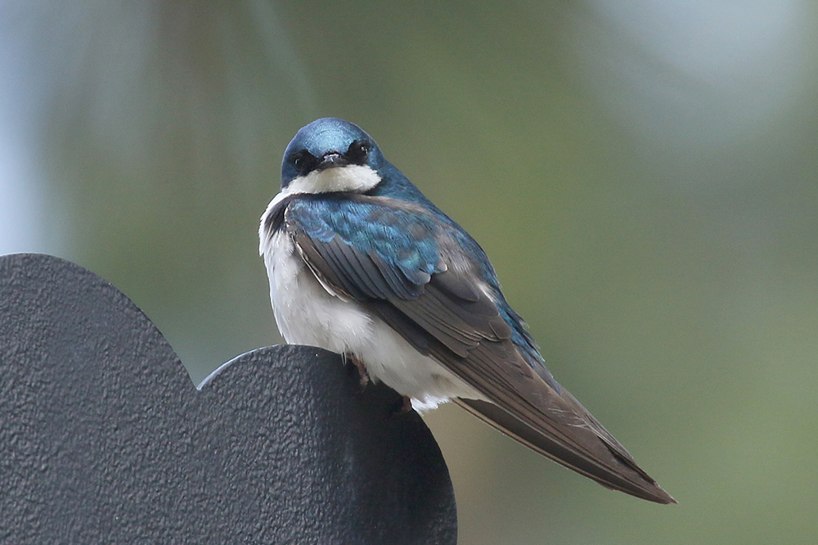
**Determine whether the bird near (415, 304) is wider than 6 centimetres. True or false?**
False

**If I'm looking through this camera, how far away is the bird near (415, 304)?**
12.7 inches

